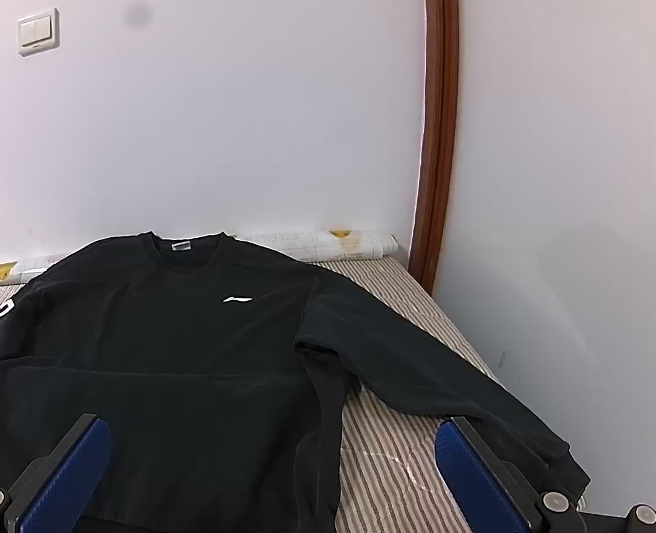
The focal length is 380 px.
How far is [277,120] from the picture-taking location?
2.240 feet

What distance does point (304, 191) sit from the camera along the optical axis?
0.758m

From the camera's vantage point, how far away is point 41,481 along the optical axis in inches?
2.34

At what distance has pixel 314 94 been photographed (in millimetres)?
679

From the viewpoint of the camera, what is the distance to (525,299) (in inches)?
23.03

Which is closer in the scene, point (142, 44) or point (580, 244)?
point (580, 244)

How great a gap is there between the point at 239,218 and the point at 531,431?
2.040 ft

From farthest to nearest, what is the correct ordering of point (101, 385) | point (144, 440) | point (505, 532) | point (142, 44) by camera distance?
point (142, 44) → point (101, 385) → point (144, 440) → point (505, 532)

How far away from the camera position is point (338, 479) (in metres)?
0.317

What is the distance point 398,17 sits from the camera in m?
0.645

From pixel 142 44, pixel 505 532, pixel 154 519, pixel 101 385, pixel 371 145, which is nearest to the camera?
pixel 505 532

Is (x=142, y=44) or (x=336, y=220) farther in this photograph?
(x=336, y=220)

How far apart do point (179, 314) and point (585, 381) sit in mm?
618

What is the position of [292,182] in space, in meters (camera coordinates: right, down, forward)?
(-0.067, -0.164, 0.743)

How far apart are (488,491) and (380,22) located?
0.779 m

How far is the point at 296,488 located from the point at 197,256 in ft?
1.583

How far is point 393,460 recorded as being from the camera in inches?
14.56

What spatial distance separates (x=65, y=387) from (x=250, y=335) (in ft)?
0.845

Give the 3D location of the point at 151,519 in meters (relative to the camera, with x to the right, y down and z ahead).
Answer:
(-0.149, 0.219, 0.256)

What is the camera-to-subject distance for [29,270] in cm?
59.6

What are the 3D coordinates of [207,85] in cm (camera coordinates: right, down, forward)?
(-20.4, -33.1, 61.8)

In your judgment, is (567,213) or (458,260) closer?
(567,213)

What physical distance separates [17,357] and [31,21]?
0.605 meters
